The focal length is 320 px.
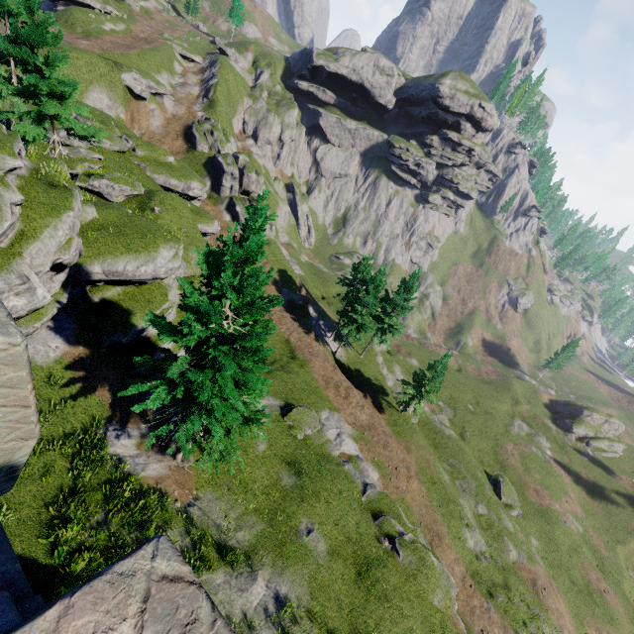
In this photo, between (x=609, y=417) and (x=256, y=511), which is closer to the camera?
(x=256, y=511)

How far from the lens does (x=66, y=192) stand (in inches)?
599

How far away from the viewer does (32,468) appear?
1119cm

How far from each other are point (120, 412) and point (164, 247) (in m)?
9.63

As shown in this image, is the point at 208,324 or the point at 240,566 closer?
the point at 208,324

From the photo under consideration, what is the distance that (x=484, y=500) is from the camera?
1437 inches

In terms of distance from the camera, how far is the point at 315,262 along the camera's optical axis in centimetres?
6831

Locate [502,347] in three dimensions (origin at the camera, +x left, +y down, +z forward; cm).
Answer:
(-4497, 732, 7675)

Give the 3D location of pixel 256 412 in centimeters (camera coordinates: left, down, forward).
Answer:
(303, 476, 1578)

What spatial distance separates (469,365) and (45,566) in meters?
71.2

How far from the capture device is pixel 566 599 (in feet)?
107

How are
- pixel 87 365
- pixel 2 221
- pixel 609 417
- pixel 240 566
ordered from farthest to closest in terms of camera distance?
pixel 609 417, pixel 87 365, pixel 240 566, pixel 2 221

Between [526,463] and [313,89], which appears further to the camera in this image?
[313,89]

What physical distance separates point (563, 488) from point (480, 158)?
6910 cm

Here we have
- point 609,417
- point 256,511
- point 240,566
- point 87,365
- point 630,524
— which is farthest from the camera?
point 609,417

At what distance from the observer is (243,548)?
15.6 meters

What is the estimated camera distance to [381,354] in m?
51.8

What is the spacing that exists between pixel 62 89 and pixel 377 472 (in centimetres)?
3573

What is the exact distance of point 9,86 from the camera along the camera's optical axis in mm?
17594

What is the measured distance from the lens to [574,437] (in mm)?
60031

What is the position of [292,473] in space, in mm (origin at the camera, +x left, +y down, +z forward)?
(1616, 10390, 21109)

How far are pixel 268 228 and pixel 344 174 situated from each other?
36355 mm

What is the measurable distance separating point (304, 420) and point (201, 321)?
1713 cm
